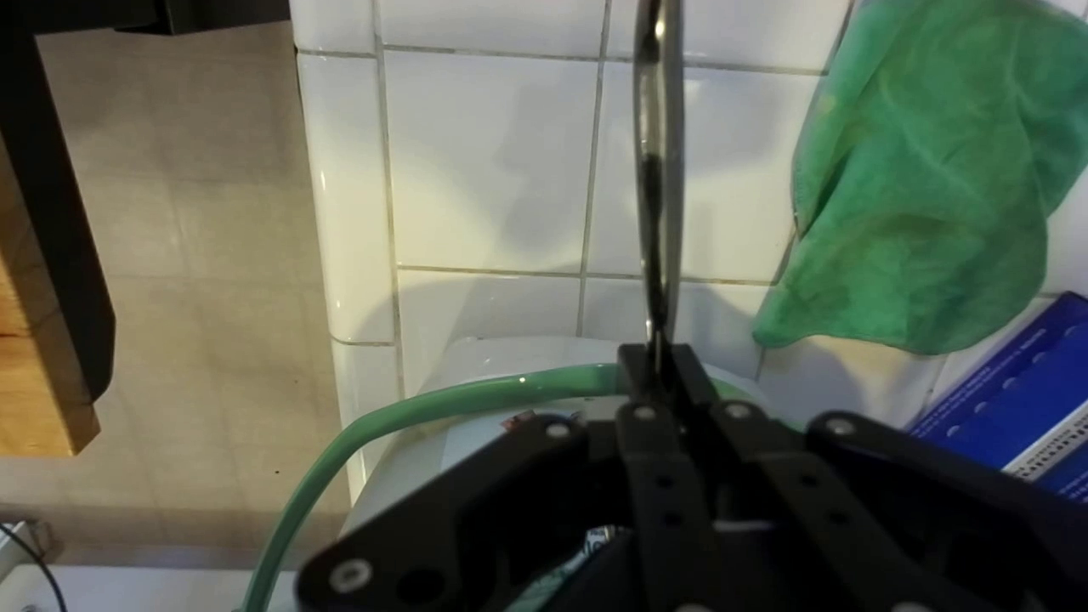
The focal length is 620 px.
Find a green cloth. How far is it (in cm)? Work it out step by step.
Location: (936, 195)
Opposite edges: (796, 149), (1055, 209)
Size in pixels = sqrt((1055 - 796)^2 + (209 - 149)^2) = 266 px
Real size: about 14.0 cm
Depth = focal length * real size / size in pixels = 620 * 14.0 / 266 = 32.6 cm
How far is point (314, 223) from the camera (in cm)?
132.0
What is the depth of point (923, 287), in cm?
34.1
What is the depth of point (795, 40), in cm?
29.3
